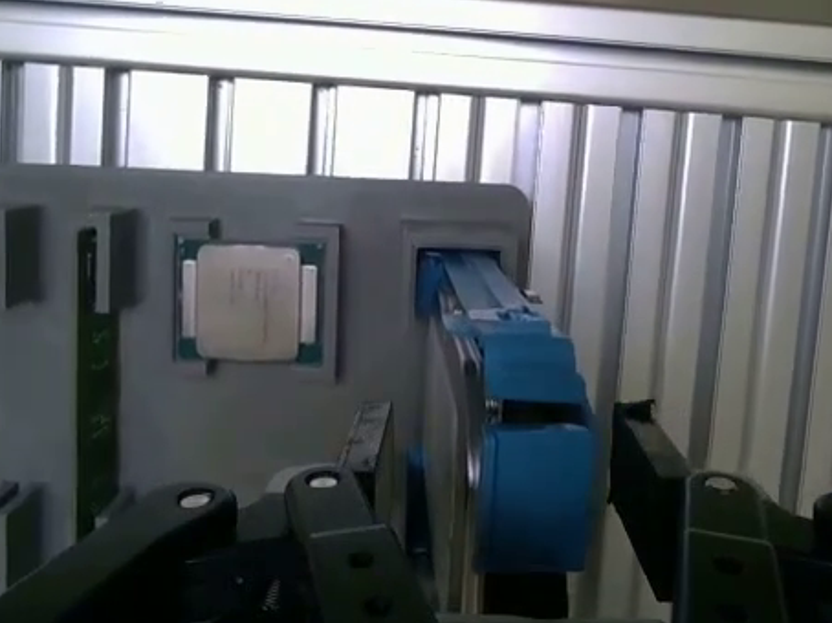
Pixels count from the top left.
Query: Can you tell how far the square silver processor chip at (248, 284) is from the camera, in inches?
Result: Roughly 10.4 in from the viewpoint.
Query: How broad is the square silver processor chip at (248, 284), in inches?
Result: 1.5 in or so.
